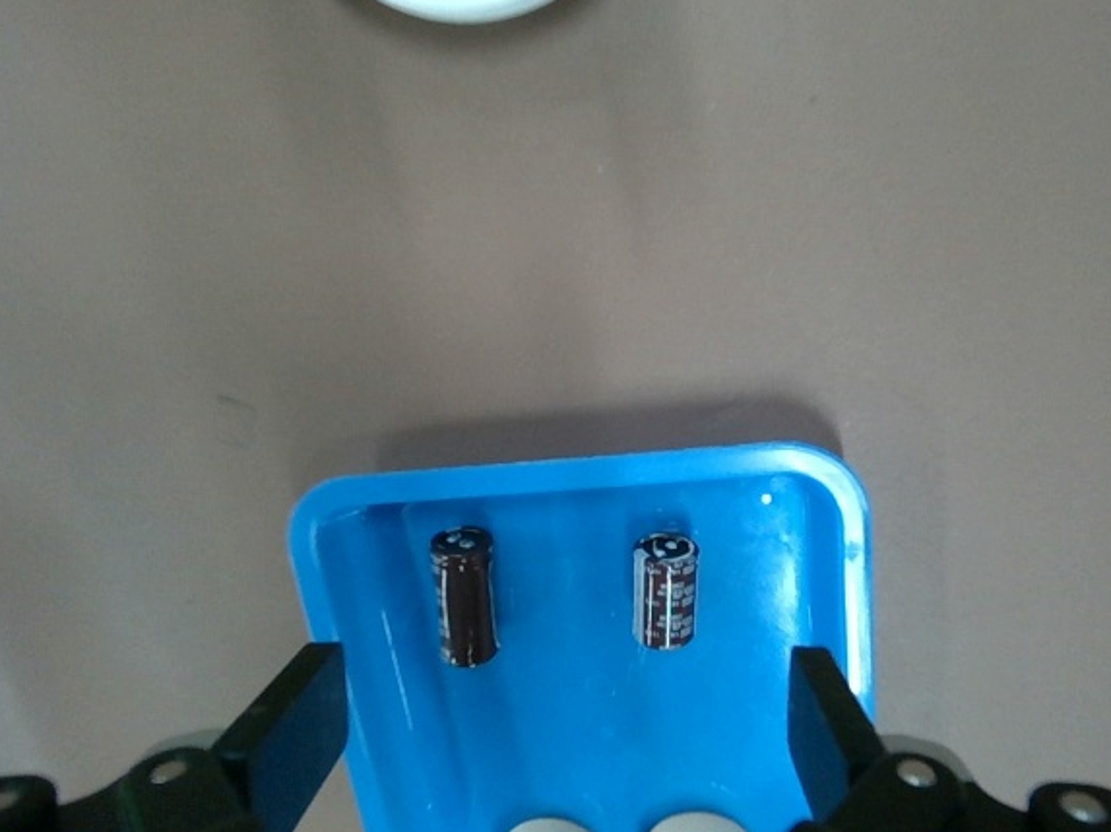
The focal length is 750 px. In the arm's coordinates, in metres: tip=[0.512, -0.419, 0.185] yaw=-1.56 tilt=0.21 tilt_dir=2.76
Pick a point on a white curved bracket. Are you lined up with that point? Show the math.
White curved bracket: at (464, 4)
Spot straight below the gripper: (625, 420)
Offset right in the image ~ -0.055 m
Offset up in the image ~ 0.172 m
Image right, in the arm's axes = (cos(yaw), sin(yaw)) = (cos(-1.56), sin(-1.56)) = (0.011, -1.000)
Image up, in the arm's axes = (-sin(yaw), cos(yaw)) = (1.000, 0.011)
Move = offset right * image right + offset up * image up = -0.055 * (0.011, -1.000) + 0.172 * (1.000, 0.011) = (0.171, 0.057) m
New position = tip + move = (0.512, -0.419) + (0.171, 0.057) = (0.683, -0.362) m
Length of the move = sqrt(0.171**2 + 0.057**2) = 0.180 m
Lined up (within 0.02 m)? 0.180 >= 0.02, so no
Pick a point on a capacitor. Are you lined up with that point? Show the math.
Capacitor: at (460, 549)
Spot straight below the gripper: (625, 420)
Offset right in the image ~ -0.077 m
Offset up in the image ~ -0.055 m
Image right, in the arm's axes = (cos(yaw), sin(yaw)) = (cos(-1.56), sin(-1.56)) = (0.011, -1.000)
Image up, in the arm's axes = (-sin(yaw), cos(yaw)) = (1.000, 0.011)
Move = offset right * image right + offset up * image up = -0.077 * (0.011, -1.000) + (-0.055) * (1.000, 0.011) = (-0.056, 0.076) m
New position = tip + move = (0.512, -0.419) + (-0.056, 0.076) = (0.456, -0.343) m
Length of the move = sqrt((-0.056)**2 + 0.076**2) = 0.094 m
Lined up (within 0.02 m)? 0.094 >= 0.02, so no
